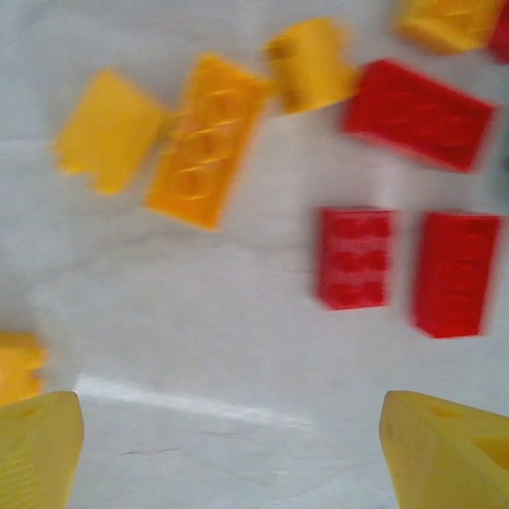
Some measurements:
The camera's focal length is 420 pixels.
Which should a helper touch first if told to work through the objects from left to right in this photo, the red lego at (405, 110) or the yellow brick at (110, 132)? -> the yellow brick
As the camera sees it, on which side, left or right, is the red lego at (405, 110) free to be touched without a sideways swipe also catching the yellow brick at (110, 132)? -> right
